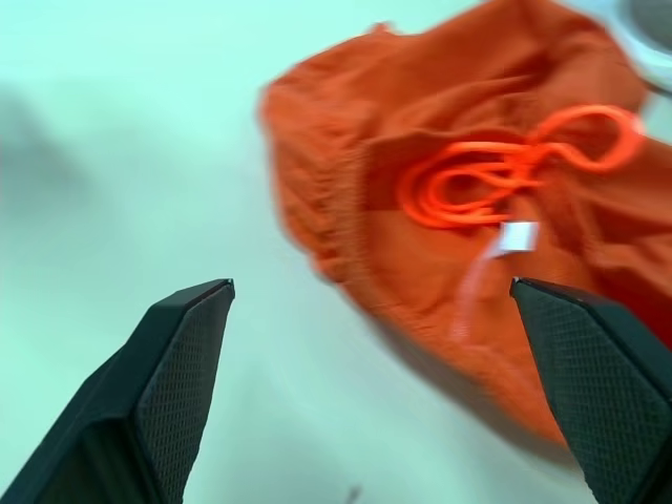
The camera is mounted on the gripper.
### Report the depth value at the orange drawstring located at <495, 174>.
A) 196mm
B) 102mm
A

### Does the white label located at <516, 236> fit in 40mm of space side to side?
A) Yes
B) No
A

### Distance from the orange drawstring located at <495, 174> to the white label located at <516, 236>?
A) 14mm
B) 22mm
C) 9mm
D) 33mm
D

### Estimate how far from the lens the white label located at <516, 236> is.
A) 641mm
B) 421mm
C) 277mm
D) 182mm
D

